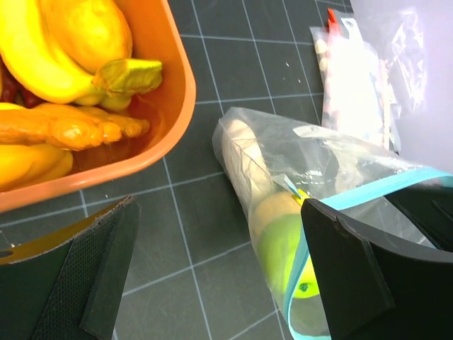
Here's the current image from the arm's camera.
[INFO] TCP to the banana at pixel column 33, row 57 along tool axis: 133 mm
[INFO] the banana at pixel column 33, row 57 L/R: Left
